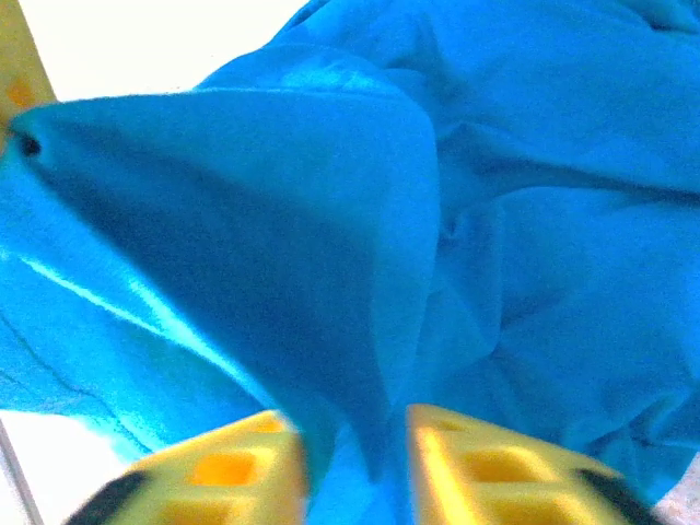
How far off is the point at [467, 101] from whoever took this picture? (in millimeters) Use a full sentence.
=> The range from the camera to the point at [467, 101] is 231 millimeters.
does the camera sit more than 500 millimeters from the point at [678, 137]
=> no
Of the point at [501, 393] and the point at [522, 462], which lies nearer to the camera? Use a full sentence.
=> Of the point at [501, 393] and the point at [522, 462], the lower depth value goes to the point at [522, 462].
